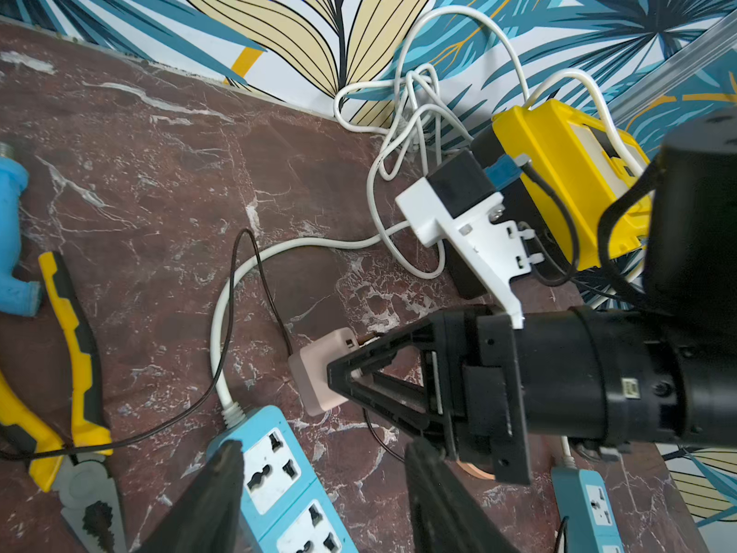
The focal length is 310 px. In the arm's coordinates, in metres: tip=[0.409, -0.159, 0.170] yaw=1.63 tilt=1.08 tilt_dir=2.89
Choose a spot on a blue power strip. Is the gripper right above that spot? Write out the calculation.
Blue power strip: at (292, 521)
Going straight down, the gripper lands at: (211, 459)
Error right in the image ≈ 0.048 m
Error up in the image ≈ -0.032 m
Image right, in the arm's axes = (cos(yaw), sin(yaw)) = (cos(1.63), sin(1.63)) = (-0.059, 0.998)
Image up, in the arm's axes = (-sin(yaw), cos(yaw)) = (-0.998, -0.059)
Move = error right × image right + error up × image up = 0.048 × (-0.059, 0.998) + (-0.032) × (-0.998, -0.059) = (0.029, 0.050) m
New position = tip + move = (0.409, -0.159) + (0.029, 0.050) = (0.438, -0.109) m
Distance to move = √(0.029² + 0.050²) = 0.058 m
Lined up (within 0.02 m)? 0.058 ≥ 0.02, so no
